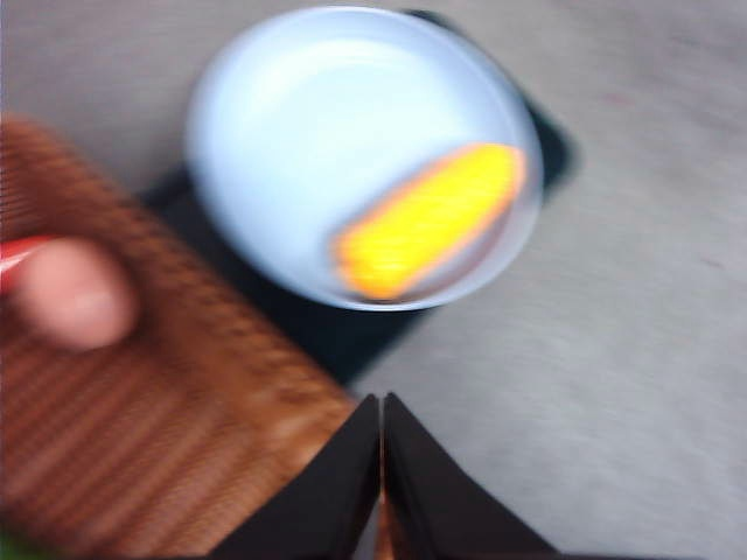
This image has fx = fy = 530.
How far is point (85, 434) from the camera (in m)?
0.271
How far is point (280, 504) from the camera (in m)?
0.077
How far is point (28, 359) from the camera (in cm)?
27.8
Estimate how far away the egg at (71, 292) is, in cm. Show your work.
Physical size ≈ 5.8 cm
Edges: (32, 252), (119, 340)
Size in pixels = √((119 − 32)² + (340 − 252)²) = 124 px
Distance = focal length × physical size ÷ size in pixels = 530 × 5.8 ÷ 124 = 24.8 cm
